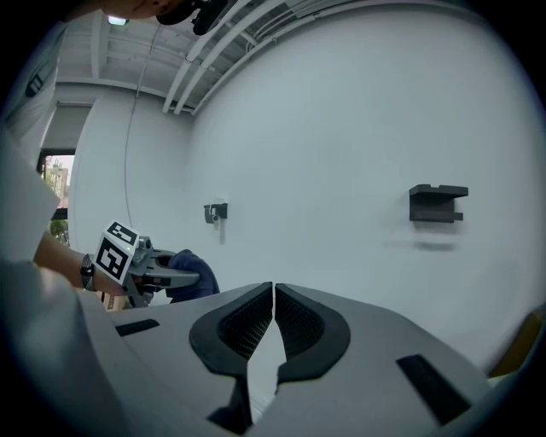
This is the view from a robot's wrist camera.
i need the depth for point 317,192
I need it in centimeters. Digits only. 49.0
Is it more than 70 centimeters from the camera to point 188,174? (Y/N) Y
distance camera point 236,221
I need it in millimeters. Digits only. 799
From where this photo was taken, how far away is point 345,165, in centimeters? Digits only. 42.0
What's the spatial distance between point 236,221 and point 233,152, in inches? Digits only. 19.2
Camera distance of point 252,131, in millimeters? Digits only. 707
